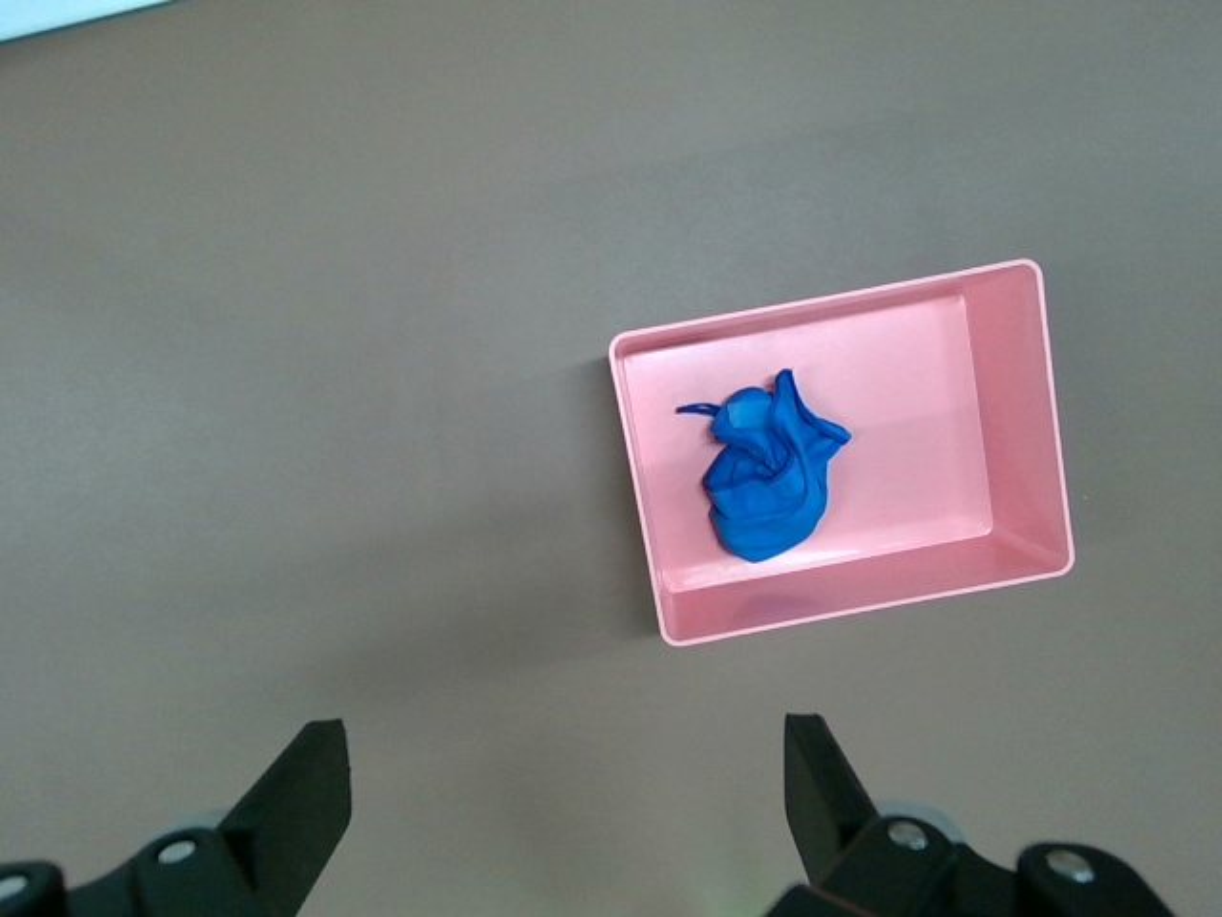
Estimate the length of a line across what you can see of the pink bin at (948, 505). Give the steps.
Real size ~ 33.3 cm
Edges: (636, 492), (1057, 415)
Apparent size = sqrt((1057 - 636)**2 + (492 - 415)**2) = 428 px
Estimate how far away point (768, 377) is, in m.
0.638
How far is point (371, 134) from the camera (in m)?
0.611
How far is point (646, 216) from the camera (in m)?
0.620
